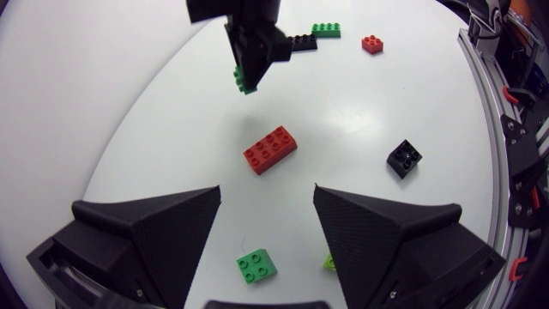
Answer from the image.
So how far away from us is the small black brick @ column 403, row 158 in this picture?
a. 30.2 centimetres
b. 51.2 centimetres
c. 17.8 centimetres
c. 17.8 centimetres
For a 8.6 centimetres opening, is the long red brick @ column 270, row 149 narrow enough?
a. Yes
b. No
a. Yes
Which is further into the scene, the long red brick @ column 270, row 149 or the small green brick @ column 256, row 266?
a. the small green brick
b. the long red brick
b. the long red brick
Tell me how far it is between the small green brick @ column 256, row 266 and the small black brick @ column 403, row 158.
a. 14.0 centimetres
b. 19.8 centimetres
b. 19.8 centimetres
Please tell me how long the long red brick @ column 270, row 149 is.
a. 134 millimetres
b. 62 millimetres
b. 62 millimetres
